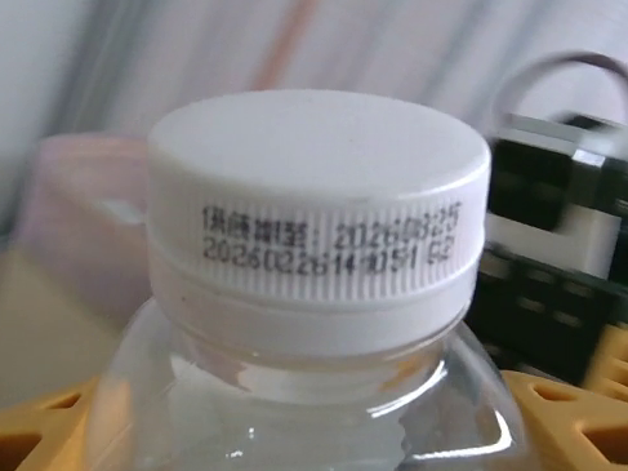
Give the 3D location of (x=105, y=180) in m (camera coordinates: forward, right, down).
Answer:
(0.616, -0.260, -0.069)

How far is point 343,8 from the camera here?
71.8cm

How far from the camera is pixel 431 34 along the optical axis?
2.299 feet

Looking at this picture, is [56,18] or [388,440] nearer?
[388,440]

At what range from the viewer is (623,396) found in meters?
0.182

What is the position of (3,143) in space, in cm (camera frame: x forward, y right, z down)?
(78.8, -50.3, -14.8)

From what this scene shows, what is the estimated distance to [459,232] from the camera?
61mm

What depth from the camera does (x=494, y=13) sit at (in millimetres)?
678

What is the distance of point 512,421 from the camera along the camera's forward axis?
7.4cm

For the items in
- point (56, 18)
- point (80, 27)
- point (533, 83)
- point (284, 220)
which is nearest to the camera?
point (284, 220)

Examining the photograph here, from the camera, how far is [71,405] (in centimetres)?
7.4

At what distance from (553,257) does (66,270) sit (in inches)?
15.58

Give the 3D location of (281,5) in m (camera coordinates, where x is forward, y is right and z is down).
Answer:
(0.736, -0.048, -0.344)

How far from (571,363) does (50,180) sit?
1.367 feet

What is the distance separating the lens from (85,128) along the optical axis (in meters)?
0.837

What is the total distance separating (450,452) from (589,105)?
73.6 centimetres

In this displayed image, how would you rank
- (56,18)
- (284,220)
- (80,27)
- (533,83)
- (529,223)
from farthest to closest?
(80,27) → (56,18) → (533,83) → (529,223) → (284,220)

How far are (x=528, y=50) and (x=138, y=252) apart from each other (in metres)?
0.576

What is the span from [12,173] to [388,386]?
0.951 metres

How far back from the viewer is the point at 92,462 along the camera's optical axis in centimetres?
6.6

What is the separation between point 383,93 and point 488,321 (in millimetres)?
546

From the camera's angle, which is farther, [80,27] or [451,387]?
[80,27]
